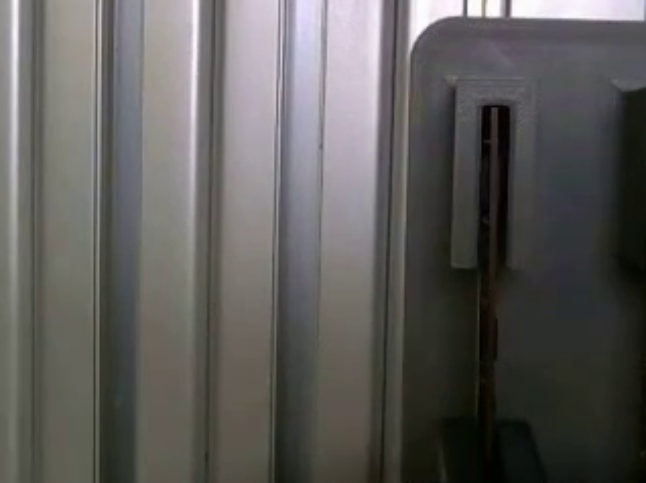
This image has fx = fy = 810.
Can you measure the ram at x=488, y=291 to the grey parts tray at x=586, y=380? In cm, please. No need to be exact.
3
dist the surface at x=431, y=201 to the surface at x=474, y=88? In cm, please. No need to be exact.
3
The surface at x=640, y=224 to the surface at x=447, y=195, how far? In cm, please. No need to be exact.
4
